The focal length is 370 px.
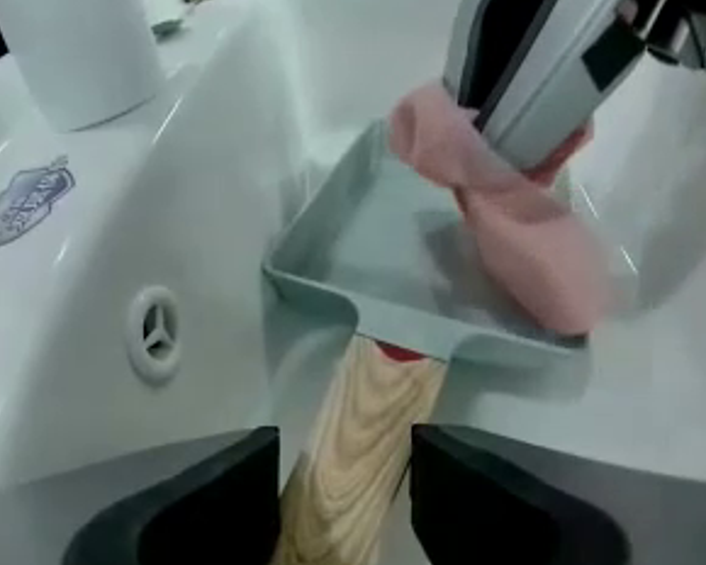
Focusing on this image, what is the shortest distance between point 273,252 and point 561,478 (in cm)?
15.9

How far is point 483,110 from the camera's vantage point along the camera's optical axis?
0.413 ft

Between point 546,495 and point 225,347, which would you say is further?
point 225,347

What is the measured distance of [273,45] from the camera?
245 millimetres

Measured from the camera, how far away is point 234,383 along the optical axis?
139 mm

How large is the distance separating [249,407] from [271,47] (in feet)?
0.804

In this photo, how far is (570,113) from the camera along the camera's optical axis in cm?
11.0

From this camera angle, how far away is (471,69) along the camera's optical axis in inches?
5.34

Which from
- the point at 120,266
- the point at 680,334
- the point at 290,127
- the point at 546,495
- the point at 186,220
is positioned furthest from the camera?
the point at 290,127

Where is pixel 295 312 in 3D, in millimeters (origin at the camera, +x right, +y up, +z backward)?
(-32, -17, -204)

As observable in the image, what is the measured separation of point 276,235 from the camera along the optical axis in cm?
20.1

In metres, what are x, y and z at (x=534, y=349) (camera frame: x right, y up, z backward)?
(0.081, -0.031, -0.155)

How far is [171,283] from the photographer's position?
109 mm

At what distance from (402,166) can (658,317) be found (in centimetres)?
22.1

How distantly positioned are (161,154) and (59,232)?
44mm

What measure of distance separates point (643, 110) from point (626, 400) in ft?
0.689

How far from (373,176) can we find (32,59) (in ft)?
0.776

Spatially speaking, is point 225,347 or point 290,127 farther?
point 290,127

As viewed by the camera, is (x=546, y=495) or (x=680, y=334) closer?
(x=546, y=495)

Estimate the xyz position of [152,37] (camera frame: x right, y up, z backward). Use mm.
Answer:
(-78, 93, -112)

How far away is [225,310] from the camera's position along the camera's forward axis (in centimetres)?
14.0

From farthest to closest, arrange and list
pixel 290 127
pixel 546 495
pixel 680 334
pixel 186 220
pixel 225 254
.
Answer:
pixel 290 127 → pixel 680 334 → pixel 225 254 → pixel 186 220 → pixel 546 495

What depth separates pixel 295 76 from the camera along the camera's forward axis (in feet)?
0.930
